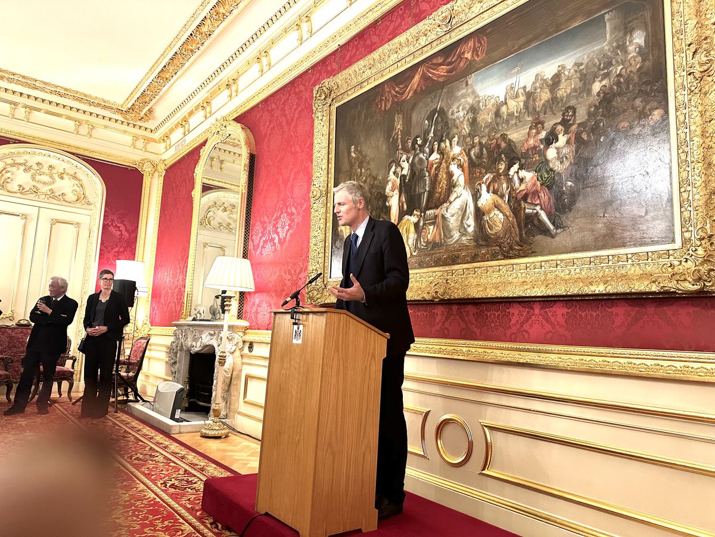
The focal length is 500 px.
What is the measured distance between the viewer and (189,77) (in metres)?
6.52

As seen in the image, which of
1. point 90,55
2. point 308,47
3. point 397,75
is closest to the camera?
point 397,75

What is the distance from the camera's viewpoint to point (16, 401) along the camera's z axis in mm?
5344

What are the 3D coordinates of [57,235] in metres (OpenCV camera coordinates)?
(-4.51, -0.50, 7.52)

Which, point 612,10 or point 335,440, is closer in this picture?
point 335,440

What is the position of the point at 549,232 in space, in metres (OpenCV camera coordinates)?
(0.99, -0.19, 2.58)

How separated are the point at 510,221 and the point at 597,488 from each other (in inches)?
53.9

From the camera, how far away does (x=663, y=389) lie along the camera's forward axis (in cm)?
207

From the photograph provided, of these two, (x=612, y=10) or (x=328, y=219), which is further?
(x=328, y=219)

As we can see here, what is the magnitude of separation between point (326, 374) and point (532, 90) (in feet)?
6.38

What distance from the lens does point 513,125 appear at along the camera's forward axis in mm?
2838

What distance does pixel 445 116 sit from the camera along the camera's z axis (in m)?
3.26

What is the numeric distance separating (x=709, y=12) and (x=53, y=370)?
633cm

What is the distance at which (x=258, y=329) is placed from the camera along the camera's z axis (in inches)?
198

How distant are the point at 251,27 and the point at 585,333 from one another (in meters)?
4.73

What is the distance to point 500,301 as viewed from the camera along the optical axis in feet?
9.03

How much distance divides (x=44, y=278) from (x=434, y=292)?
6589 millimetres

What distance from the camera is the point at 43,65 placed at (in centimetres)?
653

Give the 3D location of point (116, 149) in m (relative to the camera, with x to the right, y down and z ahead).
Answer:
(-3.85, -1.90, 8.01)

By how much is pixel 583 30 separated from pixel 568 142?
23.2 inches

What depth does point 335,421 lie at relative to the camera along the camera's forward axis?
2057mm

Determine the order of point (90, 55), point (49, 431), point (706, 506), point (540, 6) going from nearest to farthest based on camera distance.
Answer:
point (49, 431), point (706, 506), point (540, 6), point (90, 55)

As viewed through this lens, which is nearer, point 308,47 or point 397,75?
point 397,75
